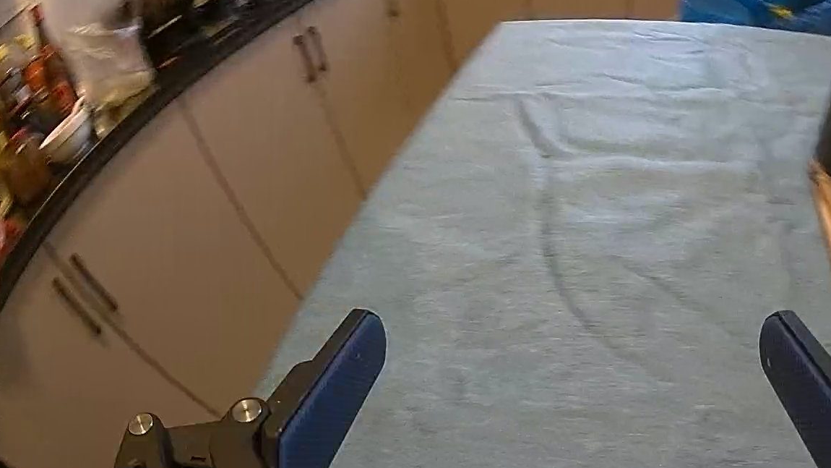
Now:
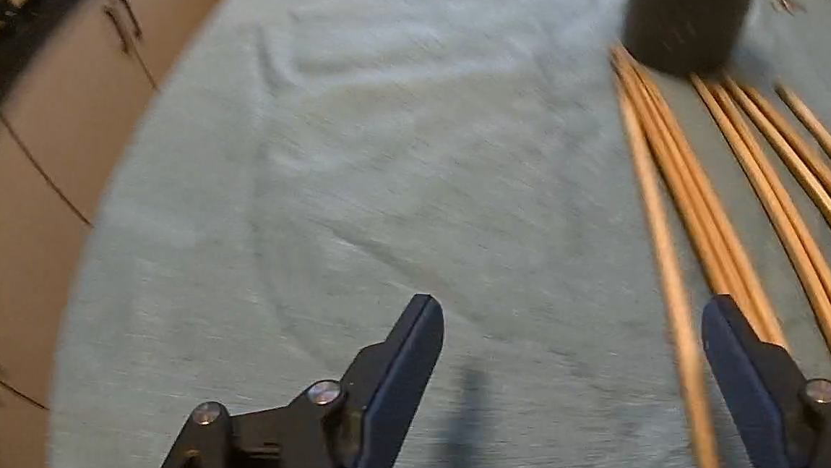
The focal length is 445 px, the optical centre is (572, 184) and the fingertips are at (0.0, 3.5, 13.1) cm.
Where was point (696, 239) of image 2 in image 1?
out of view
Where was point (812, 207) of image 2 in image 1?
out of view
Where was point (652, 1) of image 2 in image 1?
out of view
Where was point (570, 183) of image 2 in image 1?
[788, 255]
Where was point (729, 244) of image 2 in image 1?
out of view
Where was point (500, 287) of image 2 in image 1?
[749, 316]
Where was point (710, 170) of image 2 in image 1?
out of view
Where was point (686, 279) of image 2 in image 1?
out of view
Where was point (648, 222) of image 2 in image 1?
out of view
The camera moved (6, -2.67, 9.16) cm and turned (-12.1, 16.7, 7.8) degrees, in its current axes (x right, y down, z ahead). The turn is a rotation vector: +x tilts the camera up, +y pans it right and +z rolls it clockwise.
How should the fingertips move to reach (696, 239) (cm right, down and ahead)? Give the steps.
In image 1: out of view, so can't triangulate
Depth: about 17.8 cm
Right of the camera = (x - centre x) * depth / focal length = (696 - 572) * 17.8 / 445 = 5.0 cm
Down from the camera = (y - centre y) * depth / focal length = (239 - 184) * 17.8 / 445 = 2.2 cm
Offset = (right, down, depth) - fingertips = (5.0, 2.2, 17.8) - (0.0, 3.5, 13.1) = (5.0, -1.3, 4.7) cm
Would the fingertips close on that exact spot? no
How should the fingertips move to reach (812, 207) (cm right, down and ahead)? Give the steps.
In image 1: out of view, so can't triangulate
Depth: about 19.6 cm
Right of the camera: about 11.8 cm
Down from the camera: about 1.1 cm
Offset = (right, down, depth) - fingertips = (11.8, 1.1, 19.6) - (0.0, 3.5, 13.1) = (11.8, -2.4, 6.5) cm
Would the fingertips close on that exact spot? no
